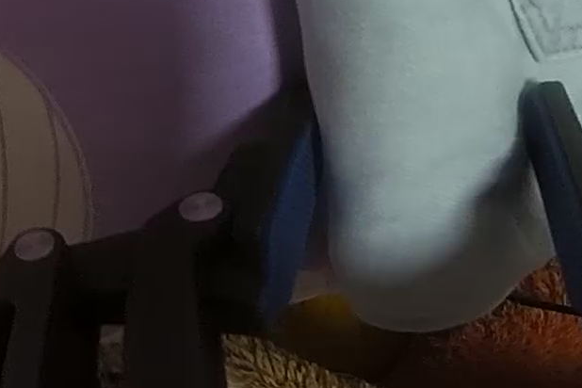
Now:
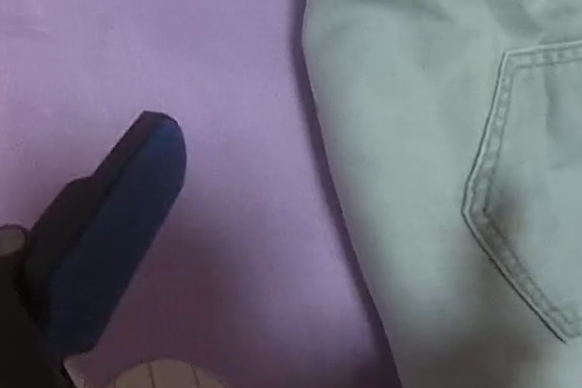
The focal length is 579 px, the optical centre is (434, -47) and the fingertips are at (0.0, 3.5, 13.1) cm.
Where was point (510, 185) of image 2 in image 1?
out of view
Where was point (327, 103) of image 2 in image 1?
out of view
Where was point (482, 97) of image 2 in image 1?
out of view
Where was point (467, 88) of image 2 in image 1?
out of view
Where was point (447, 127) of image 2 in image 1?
out of view
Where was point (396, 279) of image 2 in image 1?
out of view
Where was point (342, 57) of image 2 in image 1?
out of view
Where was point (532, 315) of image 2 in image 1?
[505, 4]
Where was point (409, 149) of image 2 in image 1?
out of view
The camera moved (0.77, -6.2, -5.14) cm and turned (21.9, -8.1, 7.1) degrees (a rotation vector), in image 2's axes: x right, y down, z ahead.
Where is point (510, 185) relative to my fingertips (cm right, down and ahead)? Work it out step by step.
Same point in image 1: out of view, so can't triangulate
Depth by eye ~ 17.0 cm
Right of the camera ~ 2.4 cm
Down from the camera ~ 7.3 cm
Offset = (right, down, depth) - fingertips = (2.4, 7.3, 17.0) - (0.0, 3.5, 13.1) = (2.4, 3.8, 3.9) cm
Between the fingers? no
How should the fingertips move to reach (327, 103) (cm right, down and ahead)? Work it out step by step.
Same point in image 1: out of view, so can't triangulate
Depth by eye ~ 16.8 cm
Right of the camera ~ -3.2 cm
Down from the camera ~ 4.5 cm
Offset = (right, down, depth) - fingertips = (-3.2, 4.5, 16.8) - (0.0, 3.5, 13.1) = (-3.2, 1.0, 3.7) cm
Between the fingers? no
